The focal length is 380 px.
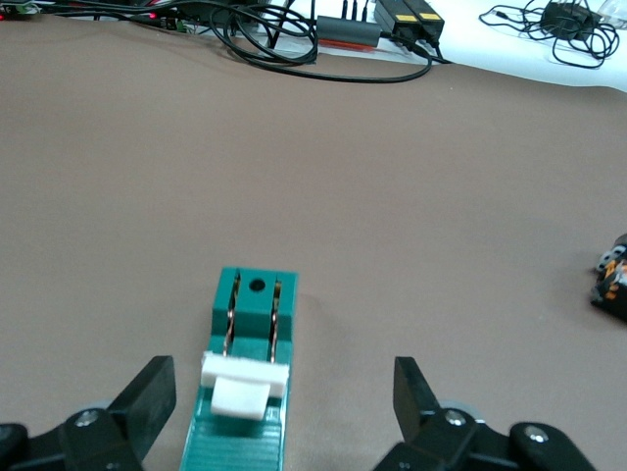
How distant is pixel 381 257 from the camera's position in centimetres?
28.2

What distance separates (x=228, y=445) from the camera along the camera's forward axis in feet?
0.54

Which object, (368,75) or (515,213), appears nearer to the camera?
(515,213)

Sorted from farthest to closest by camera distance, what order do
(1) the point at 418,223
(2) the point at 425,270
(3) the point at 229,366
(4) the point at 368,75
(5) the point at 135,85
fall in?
(4) the point at 368,75, (5) the point at 135,85, (1) the point at 418,223, (2) the point at 425,270, (3) the point at 229,366

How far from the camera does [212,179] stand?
32.3 cm

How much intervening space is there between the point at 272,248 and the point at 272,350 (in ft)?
0.33

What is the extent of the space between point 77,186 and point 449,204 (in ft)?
1.01

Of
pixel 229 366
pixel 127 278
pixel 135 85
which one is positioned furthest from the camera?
pixel 135 85

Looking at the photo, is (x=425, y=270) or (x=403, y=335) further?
(x=425, y=270)

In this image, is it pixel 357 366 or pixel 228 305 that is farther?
pixel 357 366

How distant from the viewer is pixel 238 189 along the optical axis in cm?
31.6

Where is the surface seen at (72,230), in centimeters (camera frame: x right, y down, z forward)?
(-17.6, -0.7, 27.1)

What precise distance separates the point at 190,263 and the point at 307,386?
116 millimetres

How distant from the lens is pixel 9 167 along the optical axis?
30.9cm

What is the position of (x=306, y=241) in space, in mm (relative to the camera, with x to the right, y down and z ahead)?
(-8, 2, 285)

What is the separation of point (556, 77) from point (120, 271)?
2.044ft

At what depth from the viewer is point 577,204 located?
1.139 feet

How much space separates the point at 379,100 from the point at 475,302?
27.7cm

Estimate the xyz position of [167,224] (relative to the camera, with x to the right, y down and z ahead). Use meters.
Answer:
(-0.112, -0.012, 0.284)

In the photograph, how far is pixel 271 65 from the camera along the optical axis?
464mm

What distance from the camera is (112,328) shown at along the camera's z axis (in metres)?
0.22

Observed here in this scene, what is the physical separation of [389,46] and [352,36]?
0.06 metres

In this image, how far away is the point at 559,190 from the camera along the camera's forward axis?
1.177 feet
